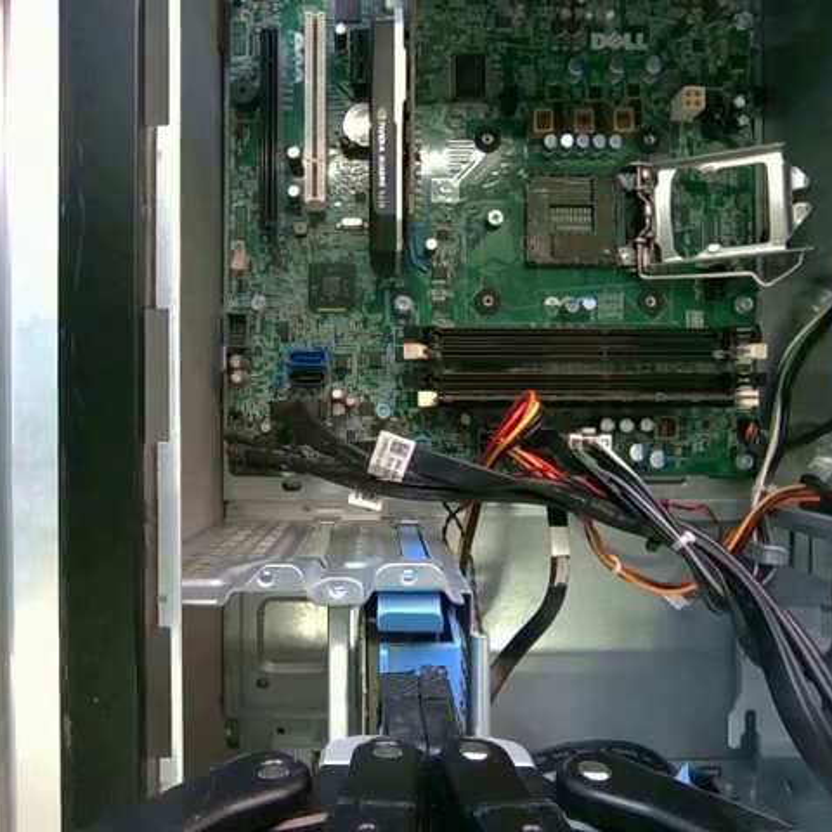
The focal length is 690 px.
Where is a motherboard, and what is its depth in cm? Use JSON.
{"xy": [439, 160], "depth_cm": 31.5}
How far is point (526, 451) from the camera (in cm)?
27.0
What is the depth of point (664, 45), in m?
0.314
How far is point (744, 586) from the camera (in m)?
0.244
